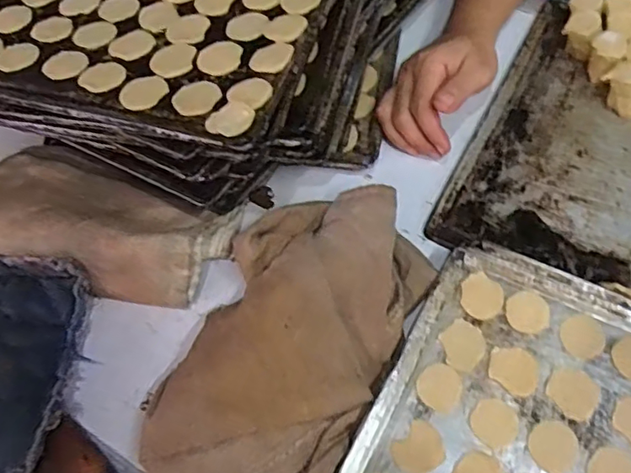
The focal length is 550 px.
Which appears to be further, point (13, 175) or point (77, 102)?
point (13, 175)

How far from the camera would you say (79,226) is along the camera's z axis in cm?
45.8

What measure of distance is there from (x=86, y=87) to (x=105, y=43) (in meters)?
0.052

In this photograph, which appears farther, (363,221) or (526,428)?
(363,221)

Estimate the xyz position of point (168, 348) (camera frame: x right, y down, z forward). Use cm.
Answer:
(-10.9, 8.5, 45.3)

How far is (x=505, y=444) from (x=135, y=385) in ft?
0.899

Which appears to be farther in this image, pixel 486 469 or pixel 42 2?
pixel 42 2

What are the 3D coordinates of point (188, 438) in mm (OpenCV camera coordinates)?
(-80, 132, 386)

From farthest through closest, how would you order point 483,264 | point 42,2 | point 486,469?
point 42,2
point 483,264
point 486,469

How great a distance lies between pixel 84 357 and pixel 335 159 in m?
0.253

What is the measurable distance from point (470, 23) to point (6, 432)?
490mm

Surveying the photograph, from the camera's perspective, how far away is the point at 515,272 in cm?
40.2

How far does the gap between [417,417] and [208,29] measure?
33.7cm

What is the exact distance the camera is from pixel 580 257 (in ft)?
1.386

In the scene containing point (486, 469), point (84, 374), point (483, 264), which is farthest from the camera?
point (84, 374)

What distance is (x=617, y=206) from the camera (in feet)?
1.444

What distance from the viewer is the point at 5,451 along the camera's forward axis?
39.5 centimetres

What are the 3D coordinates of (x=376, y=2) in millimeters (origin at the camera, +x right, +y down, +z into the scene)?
(62, -227, 522)

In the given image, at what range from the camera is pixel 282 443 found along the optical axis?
0.380 metres

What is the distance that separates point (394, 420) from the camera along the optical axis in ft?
1.216

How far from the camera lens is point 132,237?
453 mm

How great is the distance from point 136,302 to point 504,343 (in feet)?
0.955

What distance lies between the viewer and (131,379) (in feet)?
1.472
